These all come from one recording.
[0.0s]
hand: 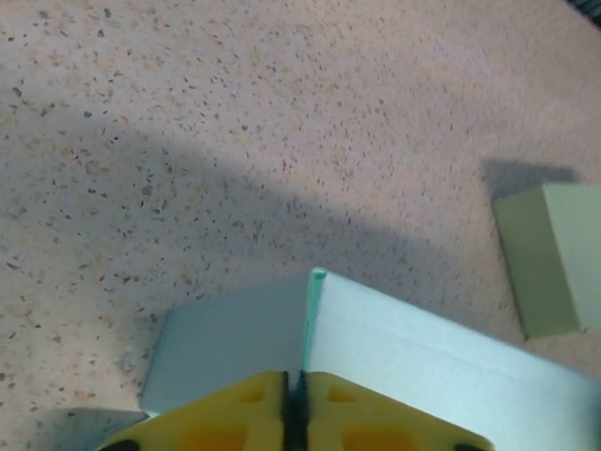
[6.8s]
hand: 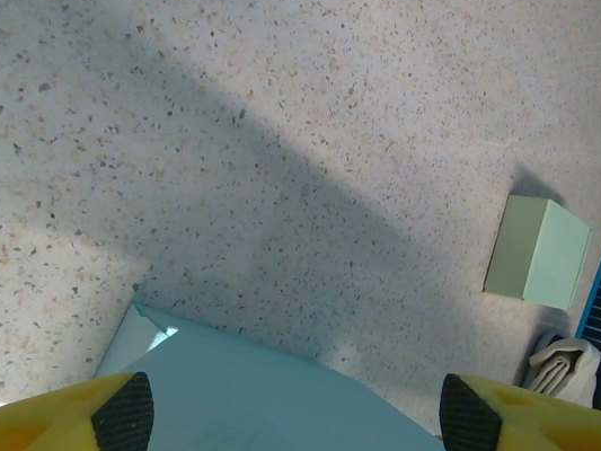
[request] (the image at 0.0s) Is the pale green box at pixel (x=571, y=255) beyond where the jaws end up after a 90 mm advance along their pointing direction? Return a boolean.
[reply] True
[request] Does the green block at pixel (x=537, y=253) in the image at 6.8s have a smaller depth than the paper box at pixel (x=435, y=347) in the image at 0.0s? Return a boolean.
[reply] False
